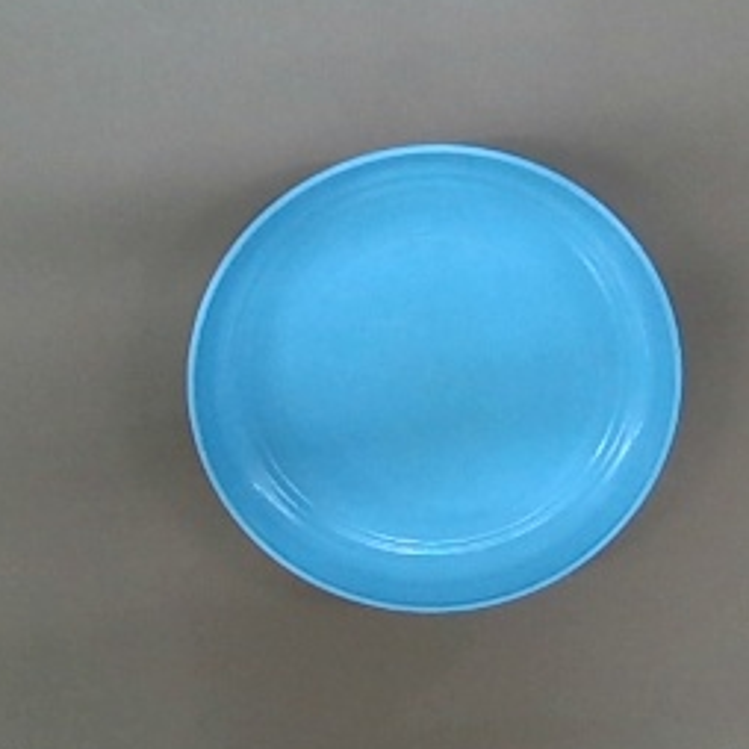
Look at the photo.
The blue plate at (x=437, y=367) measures 19 centimetres across.
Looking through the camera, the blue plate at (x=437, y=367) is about 48 centimetres away.
